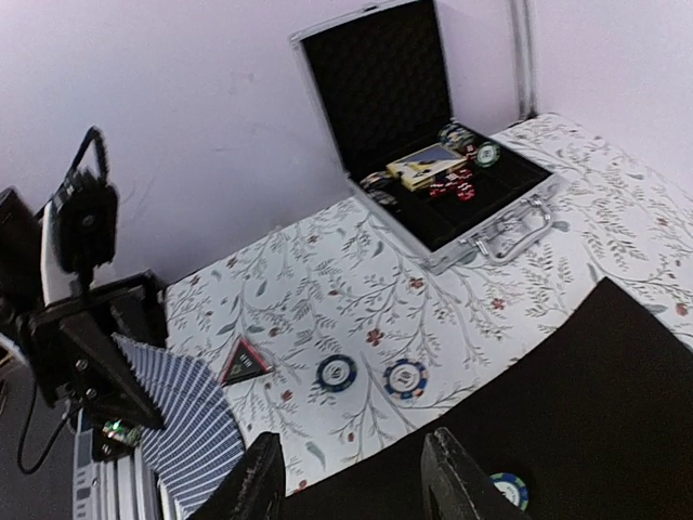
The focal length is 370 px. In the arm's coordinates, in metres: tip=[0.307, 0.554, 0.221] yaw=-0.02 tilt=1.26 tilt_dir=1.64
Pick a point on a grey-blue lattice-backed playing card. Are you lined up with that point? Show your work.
Grey-blue lattice-backed playing card: at (193, 454)
Going straight down, the gripper lands at: (427, 512)
Gap right in the picture ≈ -0.077 m
Gap up in the picture ≈ 0.006 m
Picture right, in the arm's axes = (cos(yaw), sin(yaw)) = (cos(-0.02), sin(-0.02)) = (1.000, -0.020)
Picture up, in the arm's axes = (-sin(yaw), cos(yaw)) = (0.020, 1.000)
Move = gap right × picture right + gap up × picture up = -0.077 × (1.000, -0.020) + 0.006 × (0.020, 1.000) = (-0.077, 0.008) m
New position = tip + move = (0.307, 0.554) + (-0.077, 0.008) = (0.230, 0.562) m
Length of the move = √((-0.077)² + 0.008²) = 0.077 m
Lined up (within 0.02 m)? 0.077 ≥ 0.02, so no
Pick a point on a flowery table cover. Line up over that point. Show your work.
Flowery table cover: at (328, 286)
Going straight down, the gripper lands at: (427, 512)
Gap right in the picture ≈ -0.080 m
Gap up in the picture ≈ 0.251 m
Picture right, in the arm's axes = (cos(yaw), sin(yaw)) = (cos(-0.02), sin(-0.02)) = (1.000, -0.020)
Picture up, in the arm's axes = (-sin(yaw), cos(yaw)) = (0.020, 1.000)
Move = gap right × picture right + gap up × picture up = -0.080 × (1.000, -0.020) + 0.251 × (0.020, 1.000) = (-0.075, 0.253) m
New position = tip + move = (0.307, 0.554) + (-0.075, 0.253) = (0.232, 0.807) m
Length of the move = √((-0.075)² + 0.253²) = 0.264 m
Lined up before the move (within 0.02 m)? 0.264 ≥ 0.02, so no
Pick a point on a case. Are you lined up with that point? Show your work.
Case: at (371, 62)
Going straight down, the gripper lands at: (427, 512)
Gap right in the picture ≈ 0.031 m, after correcting for the viewing angle (in raw pixels, the point is left of the landing spot)
Gap up in the picture ≈ 0.448 m
Picture right, in the arm's axes = (cos(yaw), sin(yaw)) = (cos(-0.02), sin(-0.02)) = (1.000, -0.020)
Picture up, in the arm's axes = (-sin(yaw), cos(yaw)) = (0.020, 1.000)
Move = gap right × picture right + gap up × picture up = 0.031 × (1.000, -0.020) + 0.448 × (0.020, 1.000) = (0.040, 0.447) m
New position = tip + move = (0.307, 0.554) + (0.040, 0.447) = (0.347, 1.001) m
Length of the move = √(0.040² + 0.447²) = 0.449 m
Lined up (within 0.02 m)? 0.449 ≥ 0.02, so no
